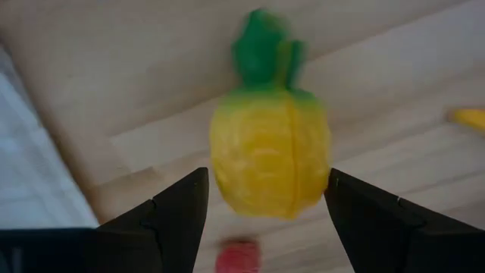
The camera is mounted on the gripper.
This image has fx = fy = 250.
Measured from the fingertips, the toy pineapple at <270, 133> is 0.034 m away.
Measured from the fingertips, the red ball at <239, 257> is 0.066 m away.
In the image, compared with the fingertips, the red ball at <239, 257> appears lower.
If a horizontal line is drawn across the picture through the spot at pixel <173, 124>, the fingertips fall below it.
